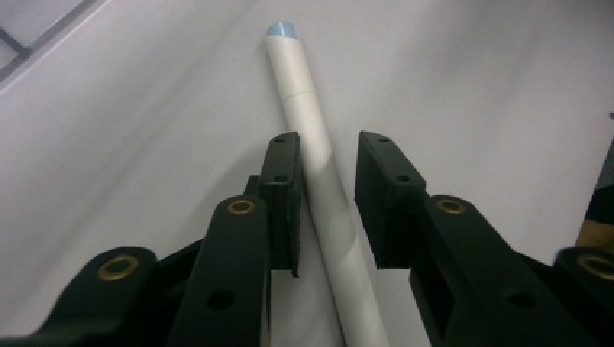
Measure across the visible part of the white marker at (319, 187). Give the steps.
True size ~ 1.1 cm
Opposite edges: (308, 191), (341, 182)
Size in the image = sqrt((341 - 308)**2 + (191 - 182)**2) = 34 px
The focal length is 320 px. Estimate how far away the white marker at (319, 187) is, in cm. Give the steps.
Depth = focal length * true size / size in the image = 320 * 1.1 / 34 = 10.4 cm
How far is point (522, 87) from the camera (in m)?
0.144
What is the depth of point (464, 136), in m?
0.132
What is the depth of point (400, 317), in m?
0.112
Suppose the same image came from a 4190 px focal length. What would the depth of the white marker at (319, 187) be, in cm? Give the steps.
Depth = focal length * true size / size in the image = 4190 * 1.1 / 34 = 135.6 cm
